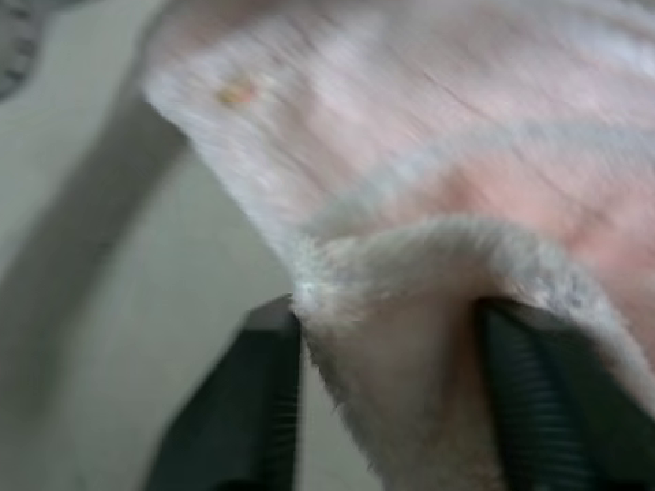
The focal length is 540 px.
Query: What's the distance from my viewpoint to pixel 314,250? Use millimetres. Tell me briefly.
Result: 84 mm or so.
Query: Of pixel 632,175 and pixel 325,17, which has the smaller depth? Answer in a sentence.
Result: Pixel 632,175 is the nearer one.
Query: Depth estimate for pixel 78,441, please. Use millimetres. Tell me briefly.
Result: Around 184 mm.
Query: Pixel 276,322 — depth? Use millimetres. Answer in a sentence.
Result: It's about 77 mm away.
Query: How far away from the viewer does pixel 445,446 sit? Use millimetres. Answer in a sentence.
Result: The camera is 87 mm from pixel 445,446.
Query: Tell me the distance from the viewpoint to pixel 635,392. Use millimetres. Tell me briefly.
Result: Roughly 75 mm.
